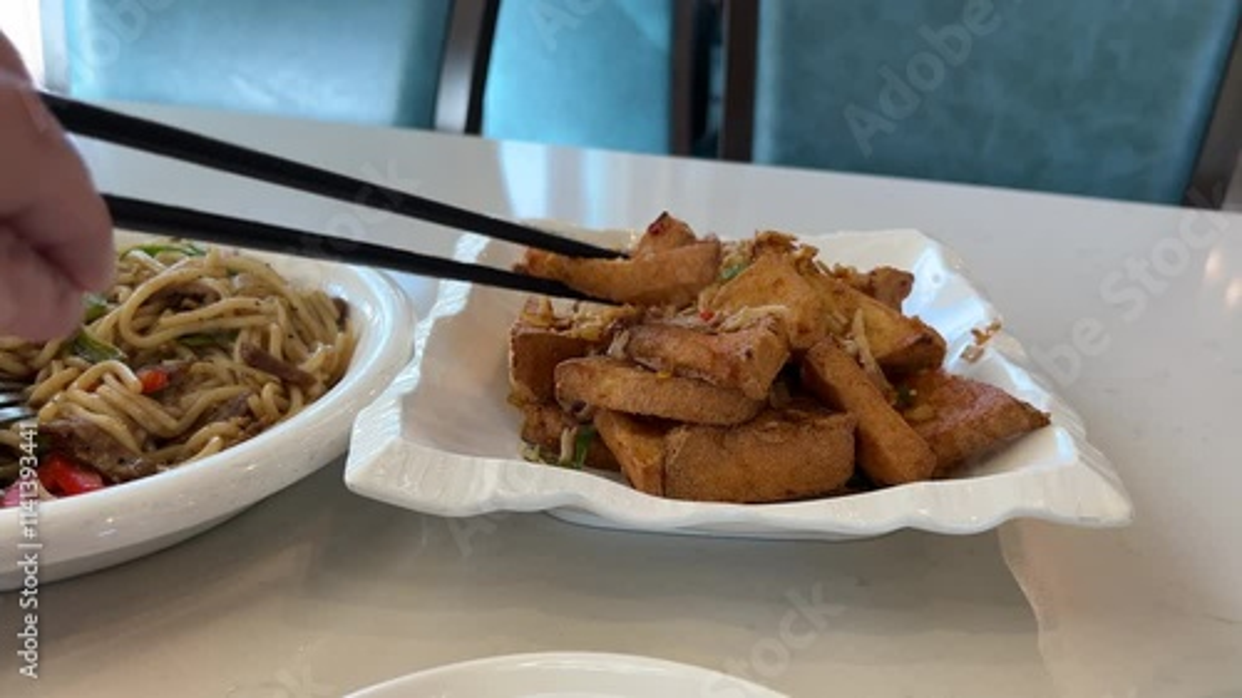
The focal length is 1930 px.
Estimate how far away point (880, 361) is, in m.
0.674
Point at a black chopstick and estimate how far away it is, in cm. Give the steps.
Pixel: (294, 172)
Edges: (40, 98), (617, 257)
Size in pixels = √((617 - 40)² + (257 - 98)²) = 599 px
Physical size ≈ 16.9 cm
Depth = focal length × physical size / size in pixels = 1930 × 16.9 / 599 = 54.5 cm
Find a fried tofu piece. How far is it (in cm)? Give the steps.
Pixel: (647, 393)
Edges: (557, 378), (758, 411)
Size in pixels = √((758 - 557)² + (411 - 378)²) = 204 px
Physical size ≈ 6.7 cm
Depth = focal length × physical size / size in pixels = 1930 × 6.7 / 204 = 63.4 cm
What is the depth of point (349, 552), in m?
0.641
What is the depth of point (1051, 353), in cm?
80.6
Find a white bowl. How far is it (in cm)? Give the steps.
Pixel: (488, 465)
Edges: (361, 421), (1084, 435)
Size in pixels = √((1084 - 361)² + (435 - 421)²) = 723 px
Physical size ≈ 22.9 cm
Depth = focal length × physical size / size in pixels = 1930 × 22.9 / 723 = 61.1 cm
